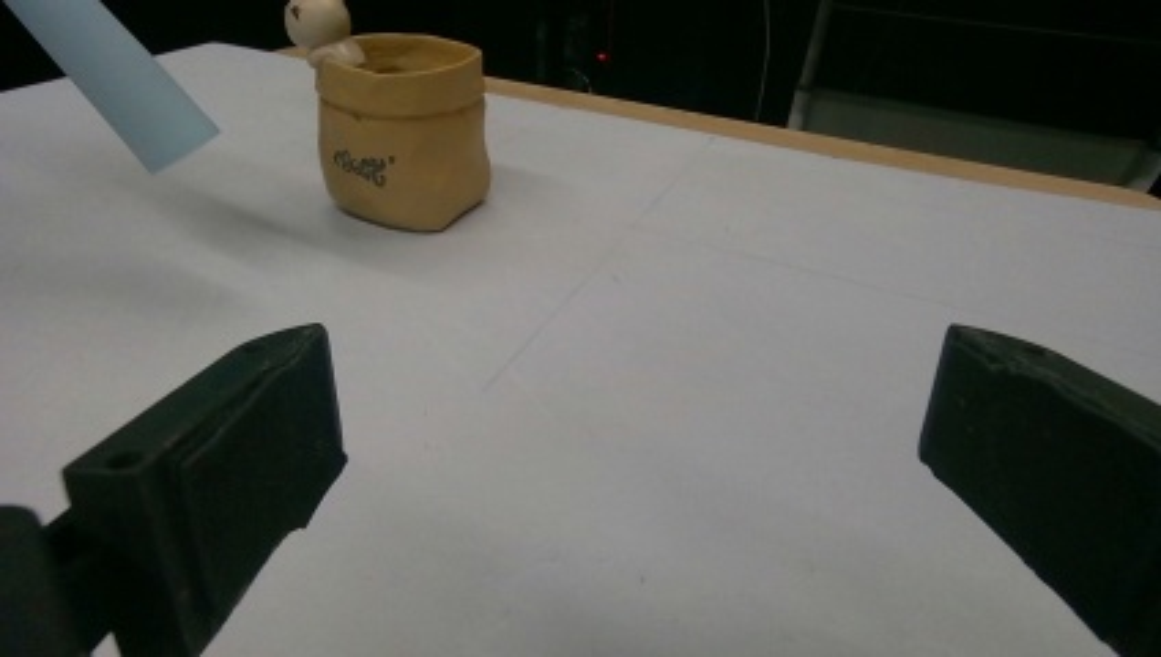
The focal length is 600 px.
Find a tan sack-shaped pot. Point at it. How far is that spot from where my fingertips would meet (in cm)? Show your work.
Where the fingertips would meet: at (626, 363), depth ≈ 11.2 cm
Tan sack-shaped pot: at (401, 102), depth ≈ 25.5 cm
Ahead = object depth - fingertip depth = 25.5 - 11.2 = 14.3 cm
Right of the fingertips ≈ -8.5 cm
Down from the fingertips ≈ -10.3 cm
Straight-line distance = sqrt(ahead^2 + right^2 + down^2) = sqrt(14.3^2 + (-8.5)^2 + (-10.3)^2) = 19.6 cm
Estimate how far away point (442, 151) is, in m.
0.274
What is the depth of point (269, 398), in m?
0.070
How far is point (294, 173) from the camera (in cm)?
34.9
